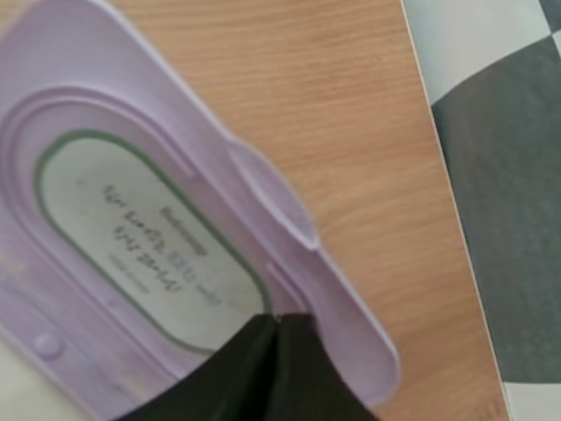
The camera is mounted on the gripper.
Q: Which is nearest the camera out of the point at <531, 256> and the point at <59, 400>? Reply in plain English.
A: The point at <59, 400> is in front.
Q: is the camera less than 0.6m away from the point at <552, 278>
A: Yes.
Q: Tell me the distance between the point at <440, 184> and the point at <552, 278>. [m] Reply in plain English.
A: My estimate is 0.074m.
Q: Judging from the image, how far is the point at <59, 400> from the point at <531, 256> in m? Reply in plain English.
A: roughly 0.208m
Q: How far does the point at <405, 285> lie from the point of view of this shot in m? Reply in plain English.
A: The depth is 0.261m.
Q: i need the depth for the point at <440, 184>
[m] Reply in plain English.
A: The point at <440, 184> sits about 0.279m away.
